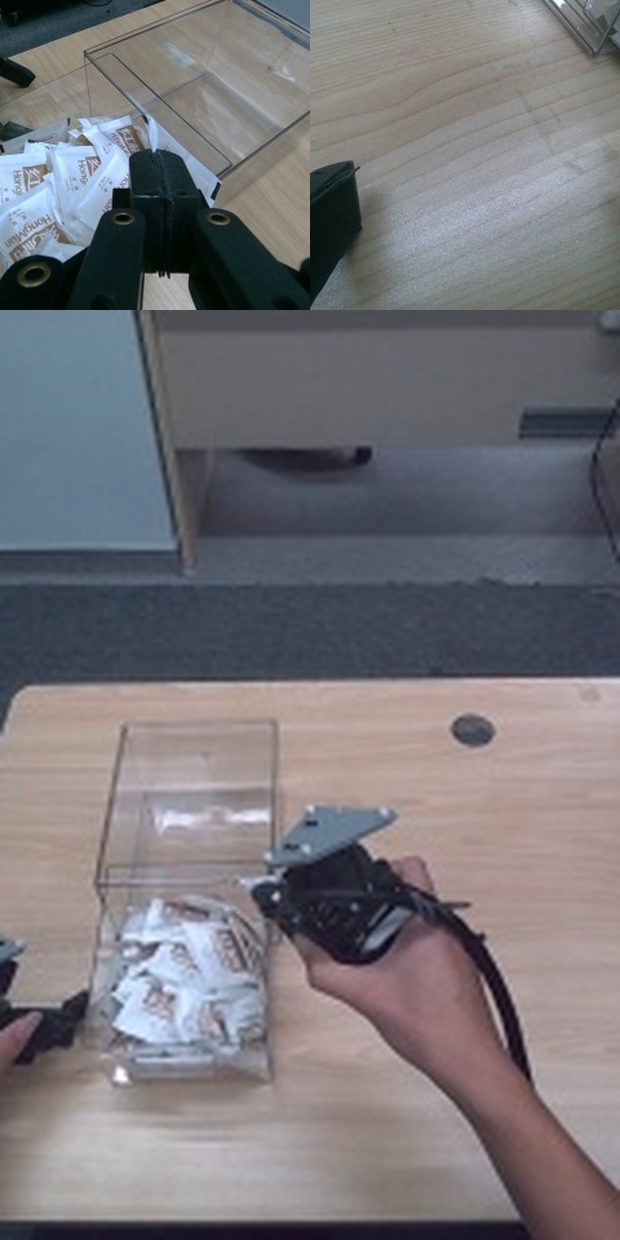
Tell me the distance from the camera to the sachets at (43, 187). Give it in mm.

197mm

what is distance of the spot at (66, 136) to the camera
Give it in mm.

264mm

The spot at (112, 145) is how far from the camera? Give it in mm.

242mm

What's the z-distance of the spot at (126, 182) from the camera? Give it in mm.

230mm

Judging by depth only, is the spot at (136, 35) nearer to the viewer than the spot at (93, 176)? Reply YES or NO.

NO

is the spot at (129, 132) behind the spot at (266, 134) depth-wise
Reply YES or NO.

NO

Could you tell me how far apart the sachets at (43, 187) and the spot at (66, 136) really are? Give it in mm.

78mm

